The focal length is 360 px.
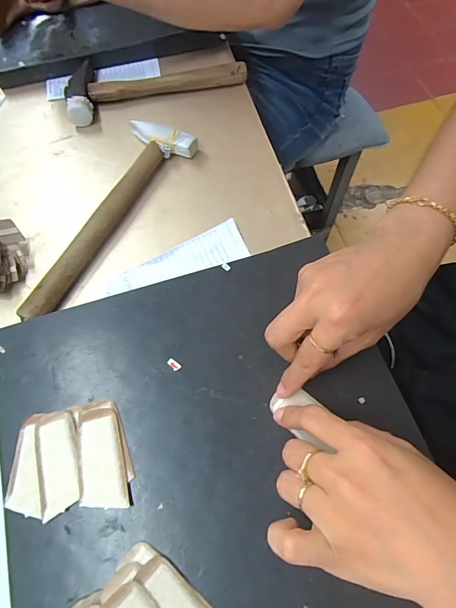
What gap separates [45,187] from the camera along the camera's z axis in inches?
15.69

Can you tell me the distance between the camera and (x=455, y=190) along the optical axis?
0.865ft

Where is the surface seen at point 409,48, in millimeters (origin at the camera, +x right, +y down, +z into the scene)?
(767, -1080, 1535)

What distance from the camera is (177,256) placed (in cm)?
35.5

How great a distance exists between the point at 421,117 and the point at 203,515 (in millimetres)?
1637

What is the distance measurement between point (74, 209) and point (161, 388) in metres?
0.227

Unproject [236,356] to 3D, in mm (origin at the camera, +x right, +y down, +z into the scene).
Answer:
(7, 43, 297)

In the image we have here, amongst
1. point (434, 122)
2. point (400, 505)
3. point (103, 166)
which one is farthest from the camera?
point (434, 122)

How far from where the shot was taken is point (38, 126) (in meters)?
0.433

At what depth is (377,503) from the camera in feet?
0.633

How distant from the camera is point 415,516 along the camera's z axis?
0.186m

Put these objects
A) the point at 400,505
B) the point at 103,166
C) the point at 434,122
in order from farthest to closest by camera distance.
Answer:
1. the point at 434,122
2. the point at 103,166
3. the point at 400,505

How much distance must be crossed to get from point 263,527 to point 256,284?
0.186 metres

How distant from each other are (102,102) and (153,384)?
13.84 inches

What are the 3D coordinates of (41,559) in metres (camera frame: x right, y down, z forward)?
(-0.126, 0.174, 0.246)

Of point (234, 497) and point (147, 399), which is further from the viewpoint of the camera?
point (147, 399)

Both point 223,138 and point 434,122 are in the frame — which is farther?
point 434,122

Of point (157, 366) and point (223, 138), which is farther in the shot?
point (223, 138)

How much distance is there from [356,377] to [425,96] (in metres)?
1.606

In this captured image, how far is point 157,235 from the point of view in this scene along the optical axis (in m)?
0.368

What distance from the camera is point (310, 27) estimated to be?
1.706ft

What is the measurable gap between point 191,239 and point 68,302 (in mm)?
131

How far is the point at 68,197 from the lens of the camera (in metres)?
0.395
